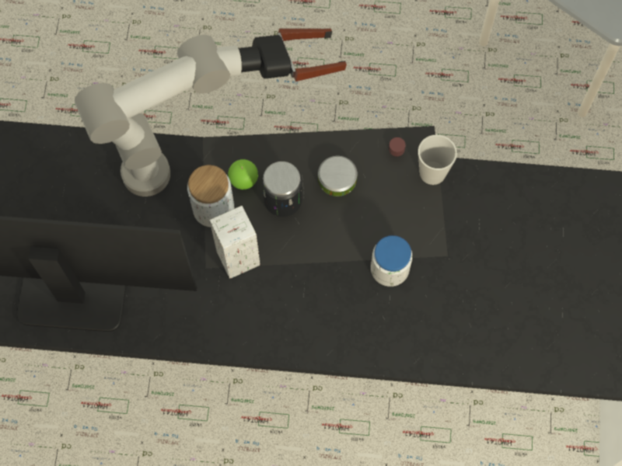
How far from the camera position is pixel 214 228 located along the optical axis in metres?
2.313

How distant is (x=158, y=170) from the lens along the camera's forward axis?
252.5 cm

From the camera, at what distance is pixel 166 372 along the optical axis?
3.268 meters

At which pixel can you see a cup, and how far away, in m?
(435, 158), 2.554 m

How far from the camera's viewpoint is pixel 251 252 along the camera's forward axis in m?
2.388

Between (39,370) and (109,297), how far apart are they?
36.34 inches

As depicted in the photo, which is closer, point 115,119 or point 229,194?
point 115,119

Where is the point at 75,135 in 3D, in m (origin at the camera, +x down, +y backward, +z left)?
(-0.218, -2.594, 0.525)

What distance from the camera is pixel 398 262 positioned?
2.375 meters

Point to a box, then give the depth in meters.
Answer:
(235,241), 2.303 meters

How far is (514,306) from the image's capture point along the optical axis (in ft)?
8.041

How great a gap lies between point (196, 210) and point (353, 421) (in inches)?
40.32

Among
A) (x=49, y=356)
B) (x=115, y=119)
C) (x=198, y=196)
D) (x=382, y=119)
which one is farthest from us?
(x=382, y=119)

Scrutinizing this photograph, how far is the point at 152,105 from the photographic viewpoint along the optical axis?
227.2 cm

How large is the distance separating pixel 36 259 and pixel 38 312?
0.901ft

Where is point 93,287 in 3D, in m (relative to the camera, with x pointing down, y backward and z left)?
(0.116, -2.457, 0.459)

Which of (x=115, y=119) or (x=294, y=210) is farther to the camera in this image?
(x=294, y=210)

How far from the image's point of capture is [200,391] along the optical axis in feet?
10.658
